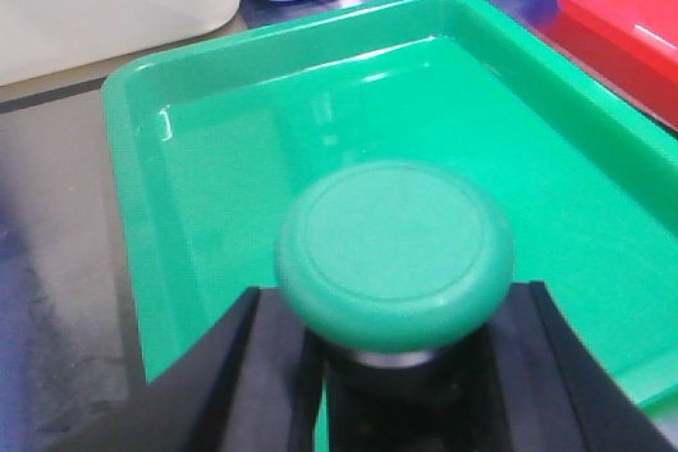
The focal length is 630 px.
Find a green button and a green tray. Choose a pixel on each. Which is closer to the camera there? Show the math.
Green button: pixel (394, 252), depth ~ 9.0 cm
Green tray: pixel (601, 137), depth ~ 34.0 cm
Depths: 9.0 < 34.0
Answer: green button
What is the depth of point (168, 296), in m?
0.26
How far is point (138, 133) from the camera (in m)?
0.36
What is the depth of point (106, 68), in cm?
45.9
